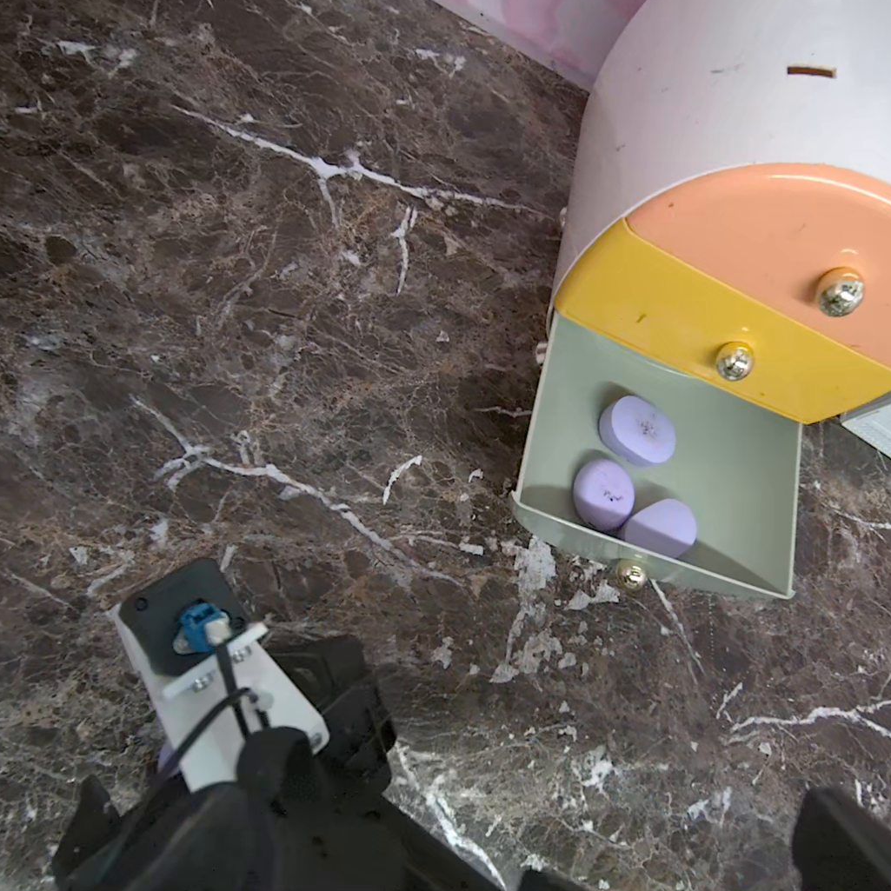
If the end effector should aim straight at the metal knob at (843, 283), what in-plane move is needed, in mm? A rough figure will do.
right: 162 and up: 42
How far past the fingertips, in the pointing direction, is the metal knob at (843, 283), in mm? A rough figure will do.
240
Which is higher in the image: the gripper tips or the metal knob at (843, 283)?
the metal knob at (843, 283)
